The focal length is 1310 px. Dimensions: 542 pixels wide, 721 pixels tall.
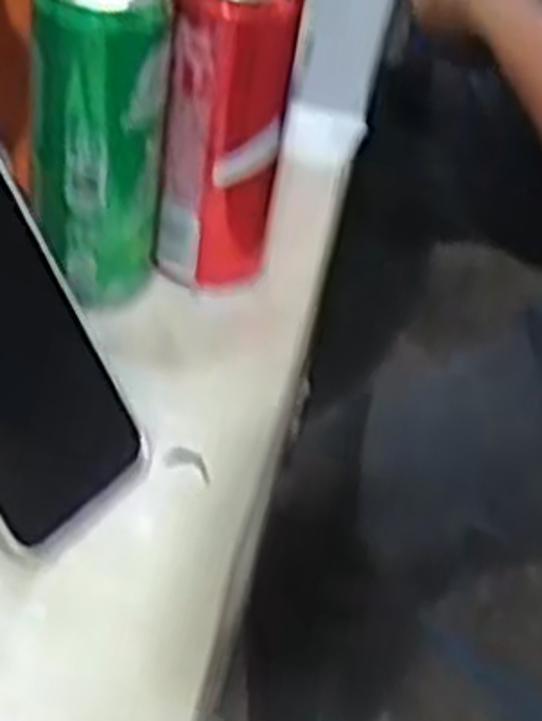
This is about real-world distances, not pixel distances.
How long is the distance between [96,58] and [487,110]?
0.639 m

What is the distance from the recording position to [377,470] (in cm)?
79.2

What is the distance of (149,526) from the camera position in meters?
0.502

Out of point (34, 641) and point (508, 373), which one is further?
point (508, 373)

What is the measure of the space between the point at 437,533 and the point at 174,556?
338 millimetres

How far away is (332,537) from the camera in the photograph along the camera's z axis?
84.8 cm

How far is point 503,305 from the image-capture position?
1.250 meters

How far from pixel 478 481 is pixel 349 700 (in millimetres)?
192

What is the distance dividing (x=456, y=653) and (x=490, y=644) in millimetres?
178

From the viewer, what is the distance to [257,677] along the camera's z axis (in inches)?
34.98

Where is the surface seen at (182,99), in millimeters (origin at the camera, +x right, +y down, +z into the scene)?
(-37, -107, 557)

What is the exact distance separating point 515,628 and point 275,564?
730 mm

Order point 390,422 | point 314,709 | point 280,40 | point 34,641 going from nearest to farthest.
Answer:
point 34,641 < point 280,40 < point 390,422 < point 314,709

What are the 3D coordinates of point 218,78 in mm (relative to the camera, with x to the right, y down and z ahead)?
(-22, -114, 547)

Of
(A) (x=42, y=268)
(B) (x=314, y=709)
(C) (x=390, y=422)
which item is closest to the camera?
(A) (x=42, y=268)

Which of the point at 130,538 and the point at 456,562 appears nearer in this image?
the point at 130,538

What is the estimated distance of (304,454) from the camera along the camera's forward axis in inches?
34.03

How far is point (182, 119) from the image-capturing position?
562 mm

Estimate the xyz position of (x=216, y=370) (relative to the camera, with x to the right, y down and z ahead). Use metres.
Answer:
(-0.024, 0.004, 0.574)

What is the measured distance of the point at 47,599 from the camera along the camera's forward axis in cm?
46.6

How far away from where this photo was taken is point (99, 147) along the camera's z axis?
54.2cm

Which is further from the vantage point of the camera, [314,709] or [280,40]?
[314,709]

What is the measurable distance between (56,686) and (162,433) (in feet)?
0.424
